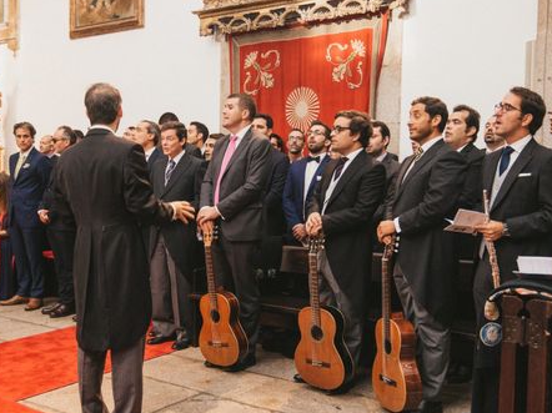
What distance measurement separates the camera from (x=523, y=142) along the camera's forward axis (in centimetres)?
345

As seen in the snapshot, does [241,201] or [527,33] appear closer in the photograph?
[241,201]

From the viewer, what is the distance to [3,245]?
705 centimetres

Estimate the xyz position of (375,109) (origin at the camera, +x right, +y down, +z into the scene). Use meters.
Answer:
(0.98, -0.97, 6.79)

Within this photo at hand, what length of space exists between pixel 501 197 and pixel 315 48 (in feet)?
13.7

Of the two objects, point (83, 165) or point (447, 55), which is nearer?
point (83, 165)

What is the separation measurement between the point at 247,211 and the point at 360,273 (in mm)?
896

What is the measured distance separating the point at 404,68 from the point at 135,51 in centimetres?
385

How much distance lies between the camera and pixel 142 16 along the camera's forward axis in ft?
28.8

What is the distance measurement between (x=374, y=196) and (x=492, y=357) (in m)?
1.58

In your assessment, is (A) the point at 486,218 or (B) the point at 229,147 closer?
(A) the point at 486,218

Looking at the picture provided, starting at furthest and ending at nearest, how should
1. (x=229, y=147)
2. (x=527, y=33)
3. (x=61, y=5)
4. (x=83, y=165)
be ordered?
(x=61, y=5)
(x=527, y=33)
(x=229, y=147)
(x=83, y=165)

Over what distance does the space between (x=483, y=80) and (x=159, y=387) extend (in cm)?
390

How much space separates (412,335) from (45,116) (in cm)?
765

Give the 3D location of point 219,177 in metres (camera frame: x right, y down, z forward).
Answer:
(-0.39, -0.20, 4.67)

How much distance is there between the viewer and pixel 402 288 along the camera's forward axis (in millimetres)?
3858

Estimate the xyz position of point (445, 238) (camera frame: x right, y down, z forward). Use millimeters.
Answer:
(946, 182, 3831)

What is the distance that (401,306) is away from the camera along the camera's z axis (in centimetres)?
432

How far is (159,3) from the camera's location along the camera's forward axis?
862cm

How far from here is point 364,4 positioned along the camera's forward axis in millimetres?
6707

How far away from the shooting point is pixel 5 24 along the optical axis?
10.4 metres

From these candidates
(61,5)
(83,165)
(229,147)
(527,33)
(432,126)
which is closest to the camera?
(83,165)

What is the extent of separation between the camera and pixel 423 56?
647 cm
